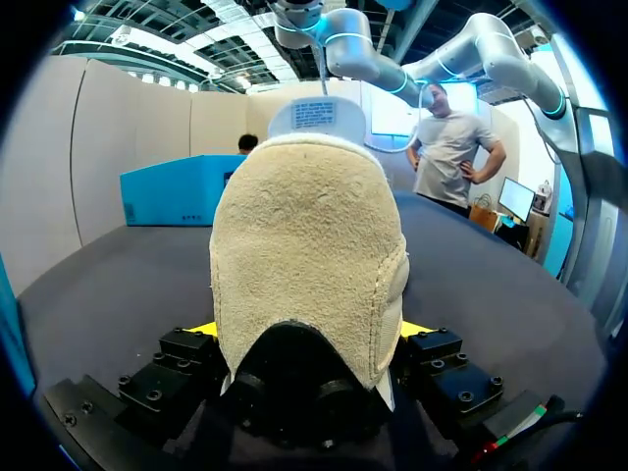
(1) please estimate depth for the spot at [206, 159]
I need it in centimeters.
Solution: 33.5 cm.
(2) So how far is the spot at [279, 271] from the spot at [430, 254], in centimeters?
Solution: 27.5 cm.
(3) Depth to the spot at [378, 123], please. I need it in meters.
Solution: 1.683 m.
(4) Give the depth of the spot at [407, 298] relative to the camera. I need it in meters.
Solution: 0.176 m.
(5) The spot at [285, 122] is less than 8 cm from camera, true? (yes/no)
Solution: No.
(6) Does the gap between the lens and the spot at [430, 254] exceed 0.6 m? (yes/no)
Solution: No.
